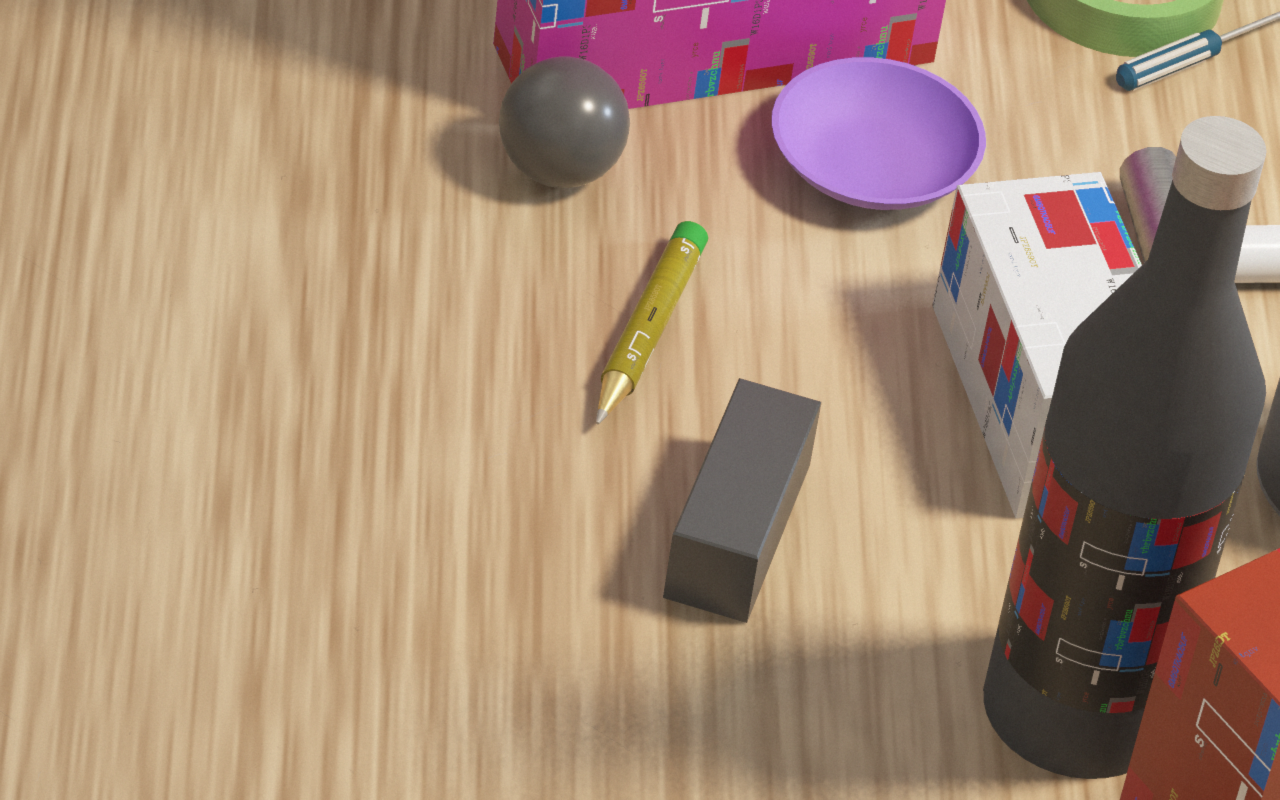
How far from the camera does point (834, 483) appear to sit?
1.83 metres

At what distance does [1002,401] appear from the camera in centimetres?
183.0

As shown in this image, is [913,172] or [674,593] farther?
[913,172]

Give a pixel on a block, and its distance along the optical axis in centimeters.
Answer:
[741, 500], 176.7 centimeters

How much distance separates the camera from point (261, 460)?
181.0 centimetres

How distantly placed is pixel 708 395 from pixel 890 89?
20.5cm

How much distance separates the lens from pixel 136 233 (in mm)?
1895

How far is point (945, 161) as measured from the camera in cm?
196.7

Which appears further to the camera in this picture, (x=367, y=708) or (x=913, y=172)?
(x=913, y=172)

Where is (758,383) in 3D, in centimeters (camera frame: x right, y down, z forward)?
(4.8, -0.7, 181.3)

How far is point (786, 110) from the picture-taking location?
1965 mm

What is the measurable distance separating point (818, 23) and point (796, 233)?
0.346 feet

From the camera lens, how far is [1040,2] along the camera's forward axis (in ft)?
6.72

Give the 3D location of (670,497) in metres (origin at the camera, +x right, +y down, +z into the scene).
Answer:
(0.012, 0.040, 1.819)

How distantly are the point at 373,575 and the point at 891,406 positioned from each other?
241mm

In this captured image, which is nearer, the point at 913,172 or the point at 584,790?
the point at 584,790

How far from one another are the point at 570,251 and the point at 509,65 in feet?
0.37

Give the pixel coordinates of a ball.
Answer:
(564, 122)

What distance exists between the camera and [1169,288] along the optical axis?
158.0 centimetres
